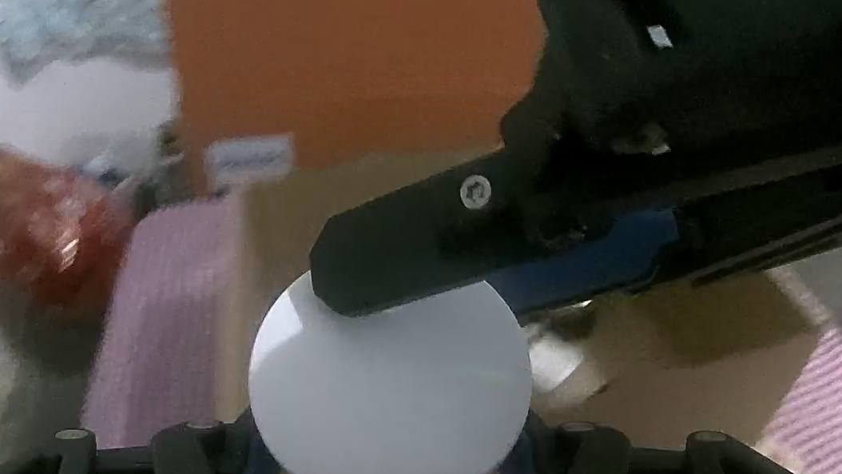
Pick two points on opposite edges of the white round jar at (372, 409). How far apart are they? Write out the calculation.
Physical span ≈ 4.7 cm
Endpoints: (249, 402), (525, 418)
Apparent span = √((525 − 249)² + (418 − 402)²) = 276 px
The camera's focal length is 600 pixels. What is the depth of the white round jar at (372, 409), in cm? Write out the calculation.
Depth = focal length × physical span / apparent span = 600 × 4.7 / 276 = 10.2 cm
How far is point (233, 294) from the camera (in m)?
0.293
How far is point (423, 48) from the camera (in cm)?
62.1
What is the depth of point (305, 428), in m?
0.098
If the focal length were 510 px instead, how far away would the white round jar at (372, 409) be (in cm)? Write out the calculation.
Depth = focal length × physical span / apparent span = 510 × 4.7 / 276 = 8.7 cm
